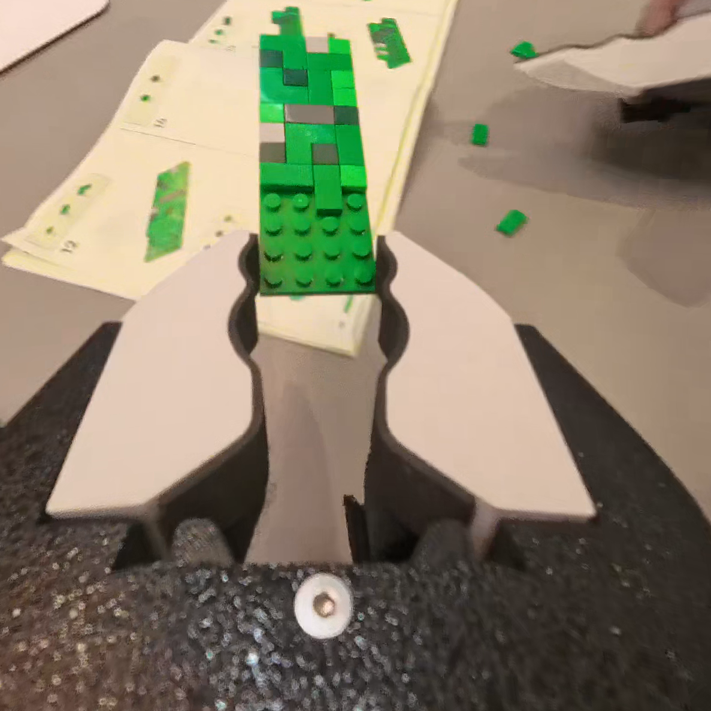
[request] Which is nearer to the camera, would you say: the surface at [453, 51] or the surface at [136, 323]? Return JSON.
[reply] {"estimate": "surface at [136, 323]"}
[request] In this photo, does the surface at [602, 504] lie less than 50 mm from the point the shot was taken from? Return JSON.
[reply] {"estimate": false}
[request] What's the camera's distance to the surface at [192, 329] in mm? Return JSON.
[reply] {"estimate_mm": 90}
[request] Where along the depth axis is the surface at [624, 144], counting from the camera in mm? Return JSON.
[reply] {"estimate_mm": 277}
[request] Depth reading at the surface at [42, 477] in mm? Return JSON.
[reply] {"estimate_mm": 66}
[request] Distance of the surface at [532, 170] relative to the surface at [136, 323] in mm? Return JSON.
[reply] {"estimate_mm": 245}
